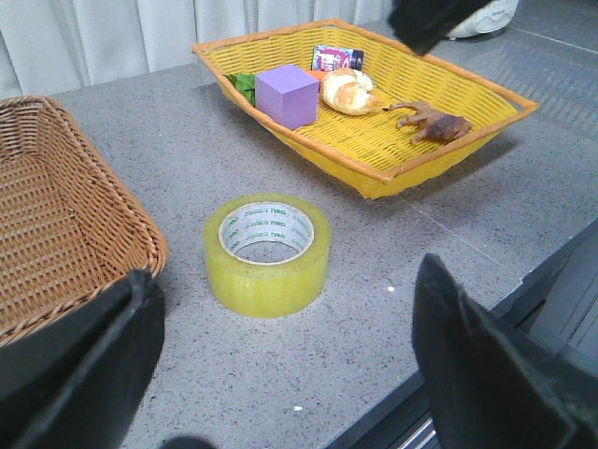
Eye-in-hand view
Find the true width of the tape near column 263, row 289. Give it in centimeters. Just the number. 10.1
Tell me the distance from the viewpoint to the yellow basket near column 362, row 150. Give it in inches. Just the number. 22.6
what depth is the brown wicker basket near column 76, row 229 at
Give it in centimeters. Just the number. 43.5
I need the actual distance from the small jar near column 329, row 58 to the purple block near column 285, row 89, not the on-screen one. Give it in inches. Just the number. 6.6
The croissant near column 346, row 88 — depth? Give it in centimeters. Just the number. 63.1
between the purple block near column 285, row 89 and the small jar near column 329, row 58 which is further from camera small jar
